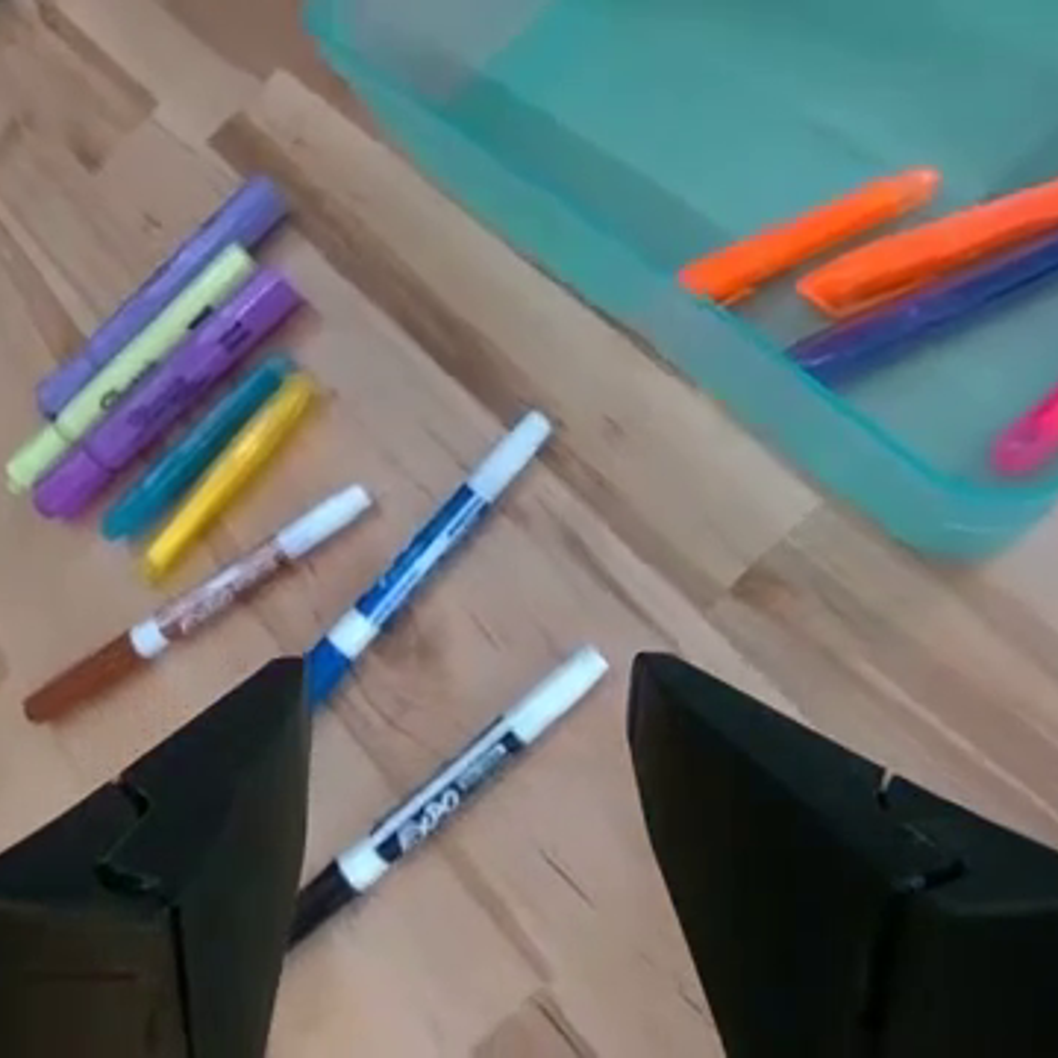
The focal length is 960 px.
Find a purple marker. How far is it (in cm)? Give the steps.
Position in the image: (239, 224)
Opposite edges: (44, 414), (274, 191)
Span in pixels = sqrt((274 - 44)**2 + (414 - 191)**2) = 320 px
Actual span ~ 11.7 cm
Distance from the camera = focal length * actual span / span in pixels = 960 * 11.7 / 320 = 35.1 cm
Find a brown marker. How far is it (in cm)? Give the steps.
Position in the image: (245, 574)
Opposite edges: (31, 715), (368, 495)
Span in pixels = sqrt((368 - 31)**2 + (715 - 495)**2) = 402 px
Actual span ~ 13.4 cm
Distance from the camera = focal length * actual span / span in pixels = 960 * 13.4 / 402 = 32.0 cm
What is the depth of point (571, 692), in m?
0.249
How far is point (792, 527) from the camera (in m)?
0.247
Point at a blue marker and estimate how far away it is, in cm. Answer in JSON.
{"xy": [362, 621], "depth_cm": 27.6}
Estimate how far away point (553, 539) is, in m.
0.272
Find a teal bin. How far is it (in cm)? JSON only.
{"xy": [630, 127], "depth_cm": 30.9}
